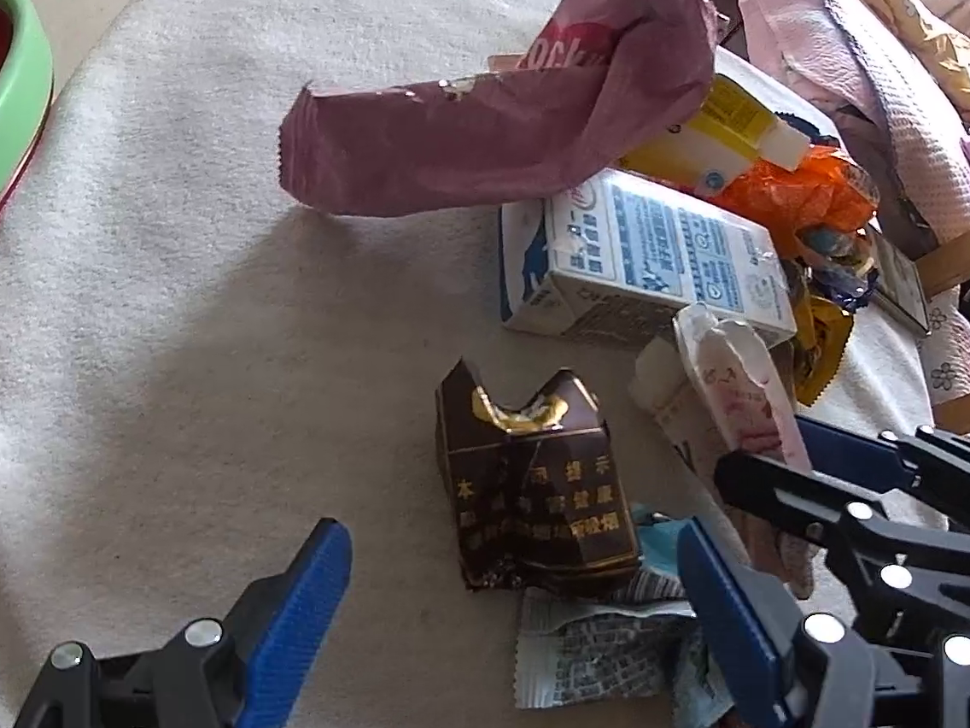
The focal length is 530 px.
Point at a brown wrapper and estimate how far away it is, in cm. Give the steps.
Pixel: (541, 508)
Endpoints: (450, 496), (613, 462)
Apparent size = sqrt((613 - 450)^2 + (496 - 462)^2) = 167 px
Real size: about 4.2 cm
Distance = focal length * real size / apparent size = 530 * 4.2 / 167 = 13.3 cm
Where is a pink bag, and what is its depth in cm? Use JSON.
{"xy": [622, 61], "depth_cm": 13.0}
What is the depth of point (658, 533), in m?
0.141
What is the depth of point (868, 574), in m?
0.094
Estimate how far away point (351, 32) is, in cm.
19.2
